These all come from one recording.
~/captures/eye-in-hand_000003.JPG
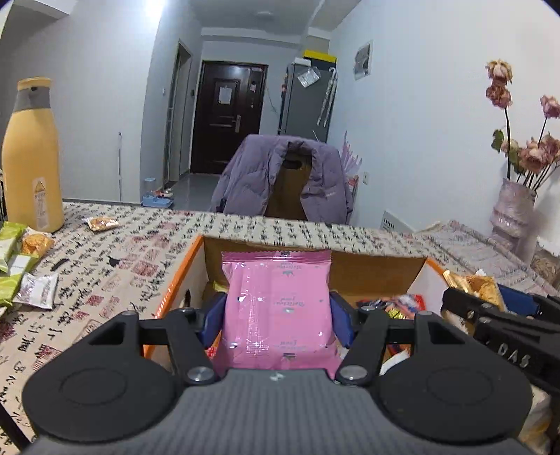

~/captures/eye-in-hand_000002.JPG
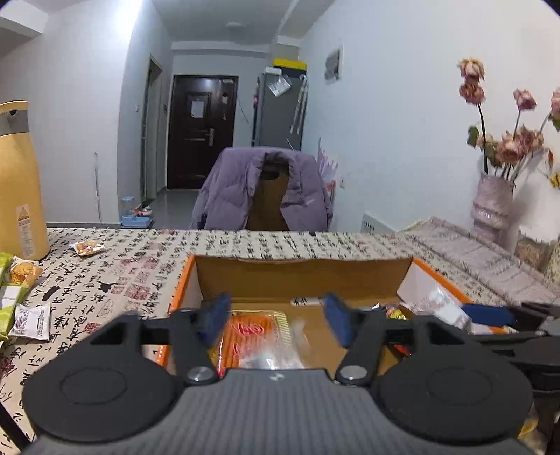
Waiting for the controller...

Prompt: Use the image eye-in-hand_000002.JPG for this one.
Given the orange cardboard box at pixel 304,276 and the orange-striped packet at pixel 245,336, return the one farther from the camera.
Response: The orange cardboard box is the more distant one.

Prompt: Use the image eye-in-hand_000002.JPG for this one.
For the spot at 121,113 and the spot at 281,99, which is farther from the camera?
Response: It's the spot at 281,99.

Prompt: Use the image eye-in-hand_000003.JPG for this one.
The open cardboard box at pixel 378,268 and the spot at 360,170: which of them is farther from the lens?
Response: The spot at 360,170 lies farther out.

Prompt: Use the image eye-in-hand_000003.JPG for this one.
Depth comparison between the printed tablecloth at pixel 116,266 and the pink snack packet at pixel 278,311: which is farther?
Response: The printed tablecloth, I'd say.

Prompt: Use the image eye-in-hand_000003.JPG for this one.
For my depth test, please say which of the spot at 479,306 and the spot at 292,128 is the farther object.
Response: The spot at 292,128 is the more distant one.

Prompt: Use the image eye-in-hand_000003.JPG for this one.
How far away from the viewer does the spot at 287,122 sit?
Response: I'd estimate 2800 mm.

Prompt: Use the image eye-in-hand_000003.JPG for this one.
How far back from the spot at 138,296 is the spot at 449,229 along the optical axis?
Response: The gap is 447 mm.

